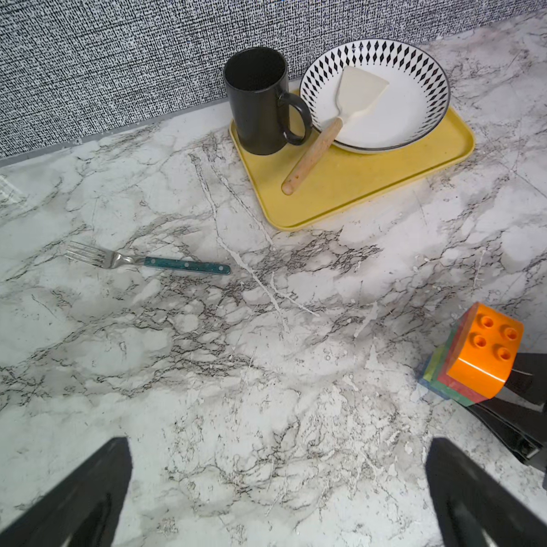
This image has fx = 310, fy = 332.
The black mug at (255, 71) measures 0.076 m across.
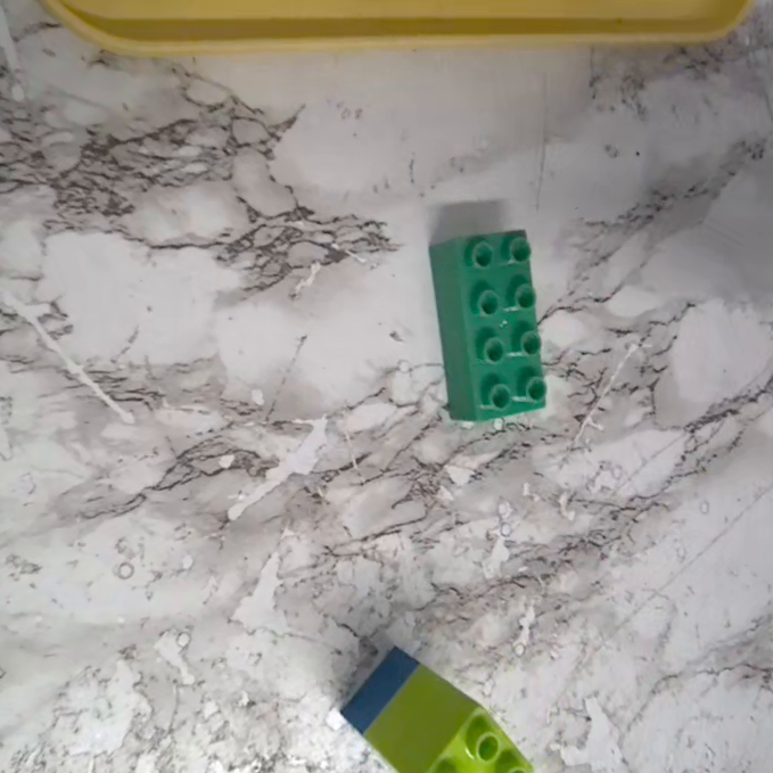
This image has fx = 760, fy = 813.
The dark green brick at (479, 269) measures 0.035 m across.
